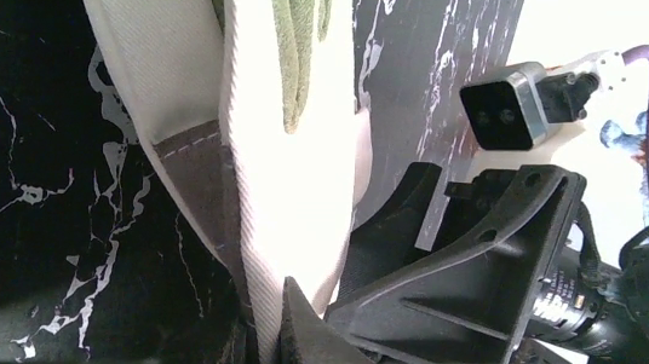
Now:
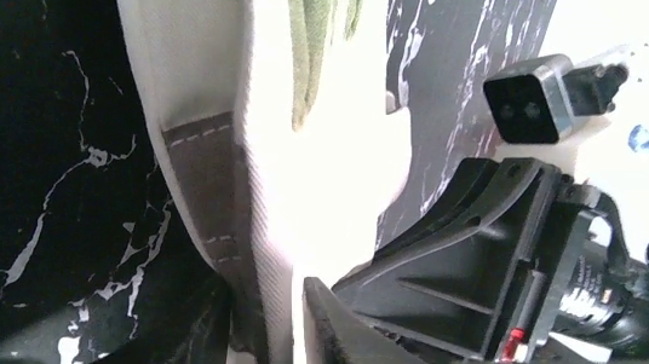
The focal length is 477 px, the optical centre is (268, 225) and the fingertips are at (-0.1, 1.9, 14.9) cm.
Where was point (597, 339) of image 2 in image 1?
[572, 344]
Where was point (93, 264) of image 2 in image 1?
[36, 299]
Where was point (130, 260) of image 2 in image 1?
[77, 293]
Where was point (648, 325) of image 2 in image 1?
[622, 330]
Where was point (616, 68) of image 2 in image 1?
[588, 76]
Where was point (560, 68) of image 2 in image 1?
[533, 75]
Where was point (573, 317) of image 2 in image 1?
[547, 322]
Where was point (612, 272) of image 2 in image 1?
[584, 277]
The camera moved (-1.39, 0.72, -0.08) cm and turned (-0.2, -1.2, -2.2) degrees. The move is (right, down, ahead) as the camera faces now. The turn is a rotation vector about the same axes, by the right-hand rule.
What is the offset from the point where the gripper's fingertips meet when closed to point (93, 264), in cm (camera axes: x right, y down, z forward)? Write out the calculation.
Match in image 1: (36, 299)
Lens distortion: small
With the camera's turn undone = (36, 299) rotated by (0.2, 1.2, 2.2) degrees = (46, 288)
Disparity in x = 46 - 93 = -47 px
Pixels from centre = 46 - 268 = -222 px
Depth = (focal length · move right - pixels from centre · move ahead) / disparity = (477 · (-1.39) - (-222) · (-0.08)) / (-47) = (-663.03 - 17.76) / (-47) = -680.79 / (-47) = 14.5 cm
Right of the camera = (x - centre x) · depth / focal length = (93 - 268) · 14.5 / 477 = -5.3 cm
Down from the camera = (y - centre y) · depth / focal length = (264 - 225) · 14.5 / 477 = 1.2 cm
Offset = (right, down, depth) - fingertips = (-5.3, 1.2, 14.5) - (-0.1, 1.9, 14.9) = (-5.2, -0.7, -0.4) cm
Would the fingertips close on that exact spot? no
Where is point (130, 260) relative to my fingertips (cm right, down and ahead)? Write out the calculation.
Match in image 1: (77, 293)
Lens distortion: small
With the camera's turn undone = (77, 293) rotated by (0.2, 1.2, 2.2) degrees = (86, 284)
Disparity in x = 86 - 130 = -44 px
Pixels from centre = 86 - 268 = -182 px
Depth = (focal length · move right - pixels from centre · move ahead) / disparity = (477 · (-1.39) - (-182) · (-0.08)) / (-44) = (-663.03 - 14.56) / (-44) = -677.59 / (-44) = 15.4 cm
Right of the camera = (x - centre x) · depth / focal length = (130 - 268) · 15.4 / 477 = -4.5 cm
Down from the camera = (y - centre y) · depth / focal length = (260 - 225) · 15.4 / 477 = 1.1 cm
Offset = (right, down, depth) - fingertips = (-4.5, 1.1, 15.4) - (-0.1, 1.9, 14.9) = (-4.4, -0.8, 0.5) cm
Would the fingertips close on that exact spot? maybe
